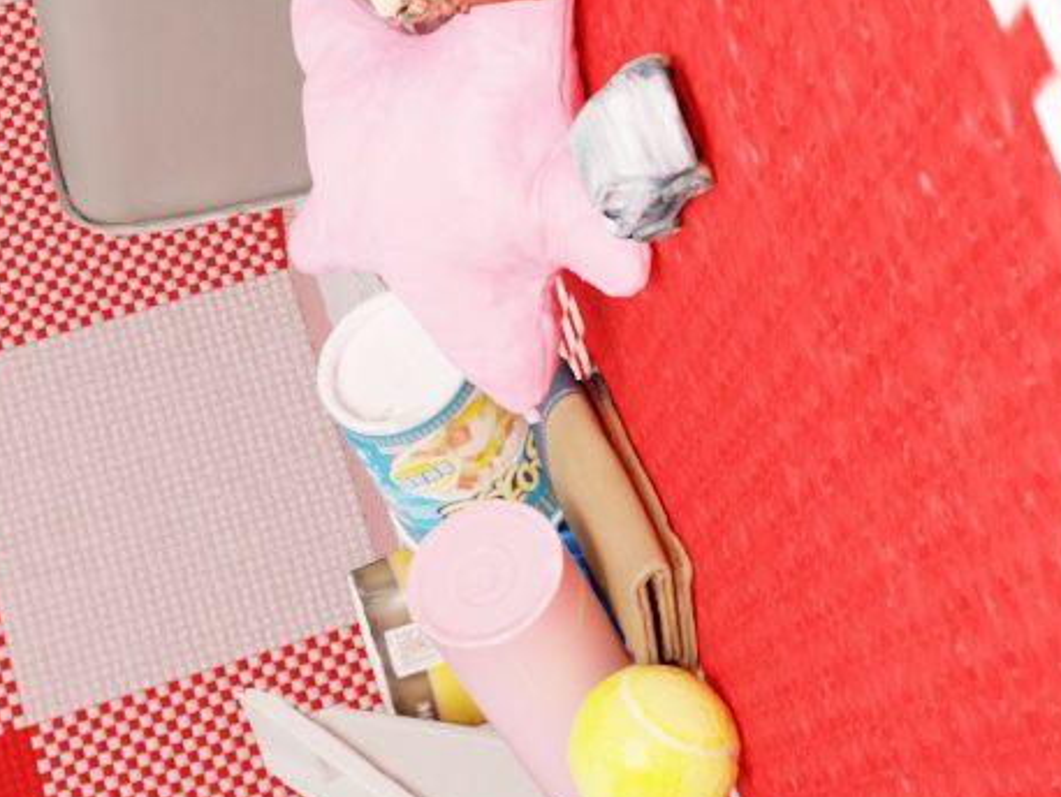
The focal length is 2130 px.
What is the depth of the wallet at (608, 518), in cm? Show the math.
Endpoints: (556, 378), (699, 669)
Physical span: about 13.2 cm
Apparent span = sqrt((699 - 556)^2 + (669 - 378)^2) = 324 px
Distance from the camera = focal length * physical span / apparent span = 2130 * 13.2 / 324 = 86.8 cm
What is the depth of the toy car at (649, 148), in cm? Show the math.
Endpoints: (611, 76), (671, 234)
Physical span: about 5.1 cm
Apparent span = sqrt((671 - 611)^2 + (234 - 76)^2) = 169 px
Distance from the camera = focal length * physical span / apparent span = 2130 * 5.1 / 169 = 64.3 cm
